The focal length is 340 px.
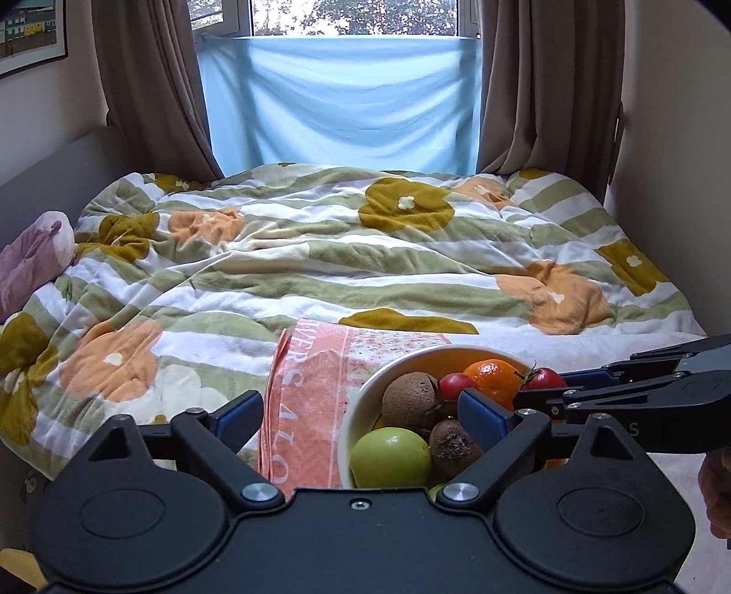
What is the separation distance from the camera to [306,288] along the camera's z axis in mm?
727

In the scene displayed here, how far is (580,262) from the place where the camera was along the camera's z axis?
0.72 metres

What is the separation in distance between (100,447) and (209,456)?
0.117ft

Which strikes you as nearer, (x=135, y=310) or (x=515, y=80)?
(x=135, y=310)

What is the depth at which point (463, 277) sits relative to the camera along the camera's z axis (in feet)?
2.32

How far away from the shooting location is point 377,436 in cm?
21.8

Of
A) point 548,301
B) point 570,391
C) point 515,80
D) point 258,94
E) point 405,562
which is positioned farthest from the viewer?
point 258,94

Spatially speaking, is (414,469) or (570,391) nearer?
(570,391)

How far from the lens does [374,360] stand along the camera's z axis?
1.099 feet

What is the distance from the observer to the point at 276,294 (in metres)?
0.73

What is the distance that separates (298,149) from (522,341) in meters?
1.31

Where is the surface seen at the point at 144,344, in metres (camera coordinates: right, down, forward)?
(-0.462, 0.058, 0.622)

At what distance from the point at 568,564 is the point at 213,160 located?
1573 millimetres

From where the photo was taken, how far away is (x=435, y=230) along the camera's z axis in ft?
2.69

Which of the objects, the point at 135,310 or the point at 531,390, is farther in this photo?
the point at 135,310

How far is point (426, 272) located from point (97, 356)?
0.75m

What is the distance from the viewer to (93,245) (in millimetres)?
723

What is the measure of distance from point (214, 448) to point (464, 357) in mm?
254

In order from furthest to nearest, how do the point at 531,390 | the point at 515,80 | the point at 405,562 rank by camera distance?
the point at 515,80, the point at 531,390, the point at 405,562

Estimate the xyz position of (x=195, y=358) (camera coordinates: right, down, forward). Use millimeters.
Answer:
(-314, 79, 595)

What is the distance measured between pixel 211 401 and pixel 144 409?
0.14 m

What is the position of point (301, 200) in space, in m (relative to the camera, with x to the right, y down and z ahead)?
(-0.179, -0.351, 0.979)

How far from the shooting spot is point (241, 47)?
39.72 inches
